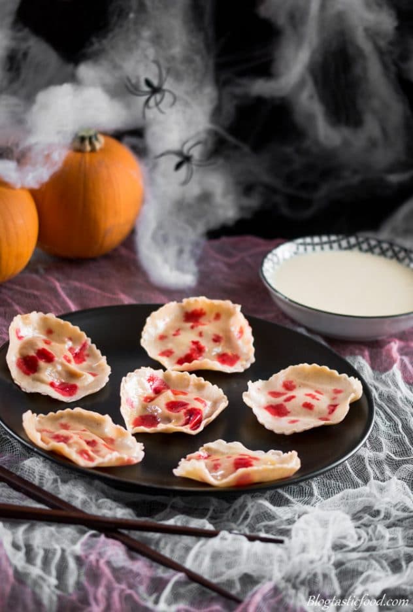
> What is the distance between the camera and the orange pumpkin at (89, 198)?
Somewhere near 1.123 m.
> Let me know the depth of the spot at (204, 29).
1.185 m or so.
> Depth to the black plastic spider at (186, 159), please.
I'd say 1.227 m.
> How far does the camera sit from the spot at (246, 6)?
1.179 m or so.
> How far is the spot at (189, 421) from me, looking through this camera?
It's 0.907 m away.
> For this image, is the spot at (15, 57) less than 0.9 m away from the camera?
No.
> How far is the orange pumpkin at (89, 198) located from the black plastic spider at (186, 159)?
Estimated: 0.142 m.
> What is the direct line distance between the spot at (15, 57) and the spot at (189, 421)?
Estimated: 0.400 m.
